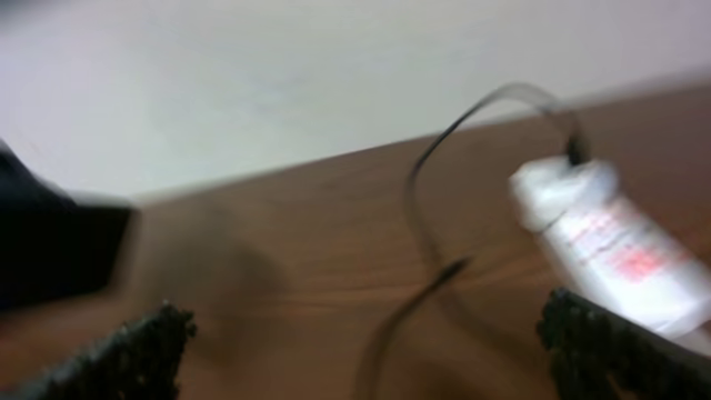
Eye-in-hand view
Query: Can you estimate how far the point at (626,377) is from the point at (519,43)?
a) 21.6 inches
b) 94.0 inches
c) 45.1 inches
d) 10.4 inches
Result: a
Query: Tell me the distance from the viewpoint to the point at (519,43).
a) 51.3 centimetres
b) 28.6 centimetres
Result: a
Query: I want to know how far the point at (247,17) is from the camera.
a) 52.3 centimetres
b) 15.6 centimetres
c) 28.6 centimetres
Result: a
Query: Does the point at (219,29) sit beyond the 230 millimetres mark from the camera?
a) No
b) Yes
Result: b
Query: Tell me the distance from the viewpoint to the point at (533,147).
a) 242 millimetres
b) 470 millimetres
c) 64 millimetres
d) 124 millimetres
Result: b
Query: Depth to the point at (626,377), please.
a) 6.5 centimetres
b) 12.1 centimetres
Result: a
